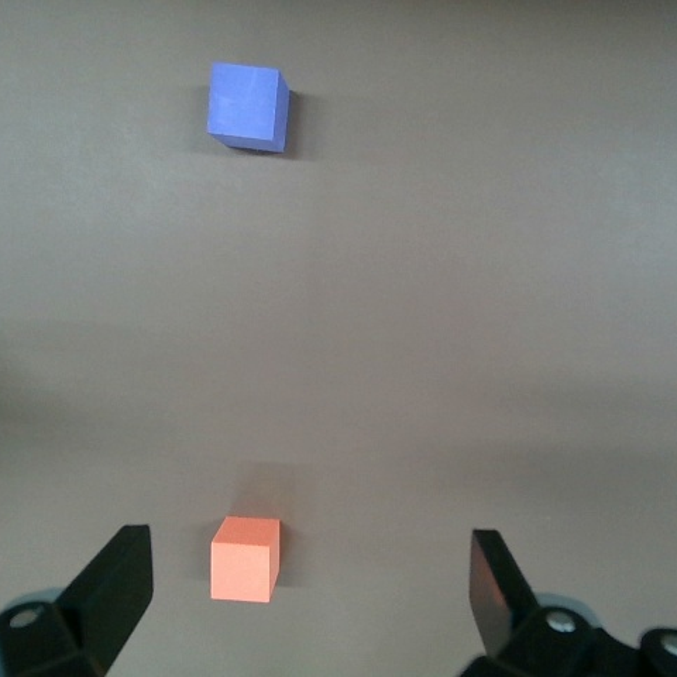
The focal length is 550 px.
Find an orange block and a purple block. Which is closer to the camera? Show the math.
Orange block: at (247, 559), depth ≈ 54.9 cm
Purple block: at (247, 109), depth ≈ 48.3 cm
Comparison: 48.3 < 54.9
Answer: purple block
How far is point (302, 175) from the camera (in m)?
0.545
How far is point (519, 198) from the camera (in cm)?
54.2
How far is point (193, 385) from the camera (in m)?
0.583
